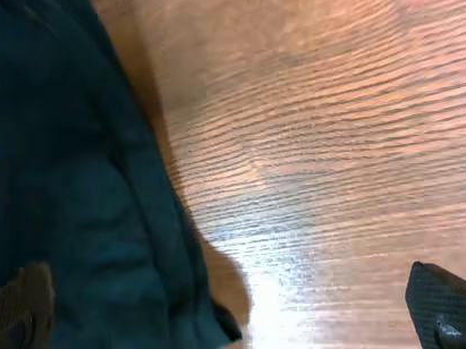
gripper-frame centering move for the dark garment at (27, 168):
left by 120 millimetres; down by 27 millimetres
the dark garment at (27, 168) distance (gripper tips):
165 millimetres
